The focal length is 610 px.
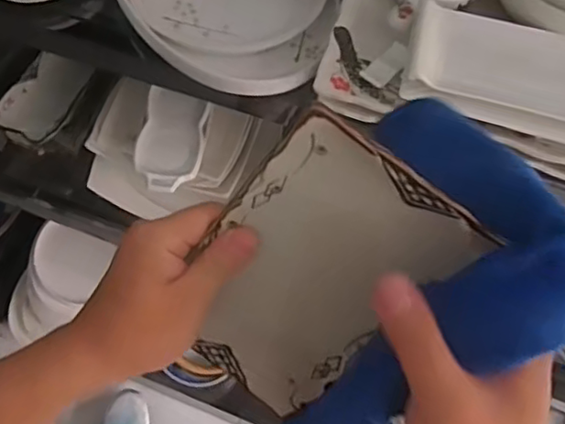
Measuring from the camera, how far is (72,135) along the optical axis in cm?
100.7

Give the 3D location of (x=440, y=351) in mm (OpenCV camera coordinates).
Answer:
(67, 60, 303)

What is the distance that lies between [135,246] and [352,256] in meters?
0.124

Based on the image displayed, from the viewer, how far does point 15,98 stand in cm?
98.2

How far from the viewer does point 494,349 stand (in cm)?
30.7

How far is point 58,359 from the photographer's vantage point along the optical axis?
1.118 ft

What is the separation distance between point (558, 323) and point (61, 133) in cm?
86.5

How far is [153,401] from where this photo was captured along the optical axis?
144.4cm

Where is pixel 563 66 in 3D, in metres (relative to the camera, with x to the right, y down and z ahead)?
(0.296, -0.163, 0.718)

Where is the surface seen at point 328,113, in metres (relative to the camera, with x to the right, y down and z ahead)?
(0.020, -0.049, 0.302)

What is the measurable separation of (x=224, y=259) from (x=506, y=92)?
45.1 centimetres

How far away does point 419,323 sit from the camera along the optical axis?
1.002 ft

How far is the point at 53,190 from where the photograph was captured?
113.1 cm

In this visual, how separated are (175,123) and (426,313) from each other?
2.272ft

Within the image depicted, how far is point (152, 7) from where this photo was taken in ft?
2.379

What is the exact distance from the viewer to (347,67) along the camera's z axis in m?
0.689
